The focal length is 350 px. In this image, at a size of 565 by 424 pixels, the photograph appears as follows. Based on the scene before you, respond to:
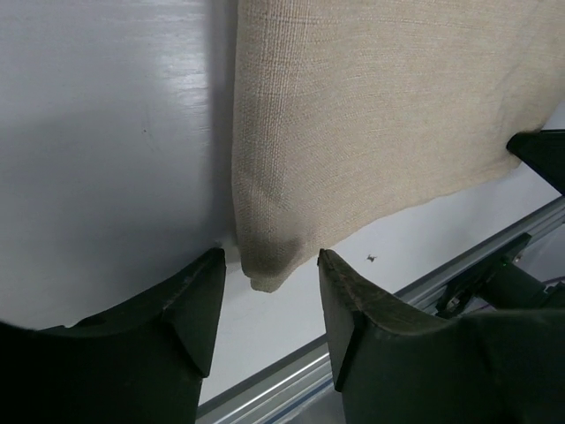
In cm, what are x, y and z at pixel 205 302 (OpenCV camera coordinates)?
(-2.5, 2.6, 10.7)

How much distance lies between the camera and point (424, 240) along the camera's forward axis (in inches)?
11.17

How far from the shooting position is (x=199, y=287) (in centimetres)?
10.2

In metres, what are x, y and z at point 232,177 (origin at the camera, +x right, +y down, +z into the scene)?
(-0.019, -0.015, 0.127)

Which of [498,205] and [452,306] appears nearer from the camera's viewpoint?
[498,205]

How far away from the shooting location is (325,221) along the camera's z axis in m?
0.17

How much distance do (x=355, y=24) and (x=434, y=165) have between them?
124 millimetres

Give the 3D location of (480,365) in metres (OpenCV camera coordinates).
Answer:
(0.018, 0.014, 0.032)

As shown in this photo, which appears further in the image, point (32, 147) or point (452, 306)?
point (452, 306)

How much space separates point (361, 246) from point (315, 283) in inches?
1.51

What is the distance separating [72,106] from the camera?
88 mm

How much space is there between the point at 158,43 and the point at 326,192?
9.3 cm

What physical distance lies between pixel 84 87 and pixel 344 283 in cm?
8.7

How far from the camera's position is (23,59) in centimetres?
7.7

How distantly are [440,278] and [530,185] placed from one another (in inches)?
5.60

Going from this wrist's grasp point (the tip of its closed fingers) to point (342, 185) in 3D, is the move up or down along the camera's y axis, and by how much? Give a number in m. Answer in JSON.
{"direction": "up", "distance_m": 0.031}

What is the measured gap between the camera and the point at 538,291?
0.42 metres

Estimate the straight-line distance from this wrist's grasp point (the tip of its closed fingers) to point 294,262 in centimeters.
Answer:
2.3

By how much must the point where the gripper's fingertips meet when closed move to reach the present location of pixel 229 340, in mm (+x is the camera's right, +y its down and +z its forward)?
(-26, 54, 48)

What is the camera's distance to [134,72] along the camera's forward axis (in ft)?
0.30

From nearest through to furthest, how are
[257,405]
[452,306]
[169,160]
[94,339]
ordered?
[94,339]
[169,160]
[257,405]
[452,306]

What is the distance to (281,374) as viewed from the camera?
10.65 inches

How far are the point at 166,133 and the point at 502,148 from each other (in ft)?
0.85

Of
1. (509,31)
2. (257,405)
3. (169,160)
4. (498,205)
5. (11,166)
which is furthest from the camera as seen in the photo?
(498,205)

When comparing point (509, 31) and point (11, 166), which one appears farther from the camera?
point (509, 31)

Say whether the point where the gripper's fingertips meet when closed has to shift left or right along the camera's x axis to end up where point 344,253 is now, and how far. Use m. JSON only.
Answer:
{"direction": "right", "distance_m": 0.043}

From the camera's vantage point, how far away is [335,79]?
0.402 ft
